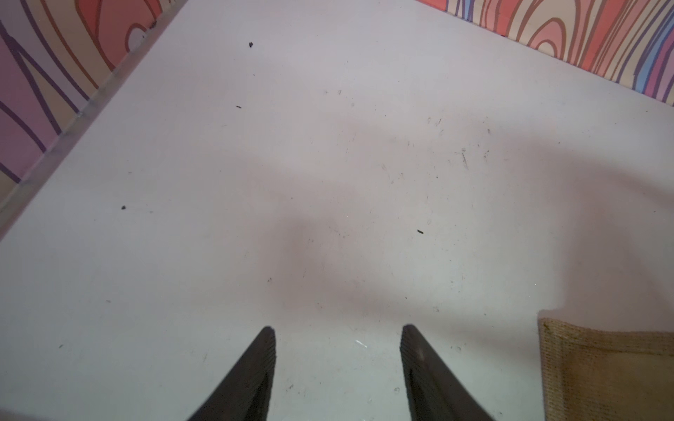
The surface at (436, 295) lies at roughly 186 mm from the camera.
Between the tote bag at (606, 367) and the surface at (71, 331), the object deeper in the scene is the tote bag at (606, 367).
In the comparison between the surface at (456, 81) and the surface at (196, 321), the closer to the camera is the surface at (196, 321).
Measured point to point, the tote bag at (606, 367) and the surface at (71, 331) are 367 mm apart.
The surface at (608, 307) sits 211 mm from the camera.
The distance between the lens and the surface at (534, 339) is 190 mm.
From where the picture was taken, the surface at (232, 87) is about 218 mm away.
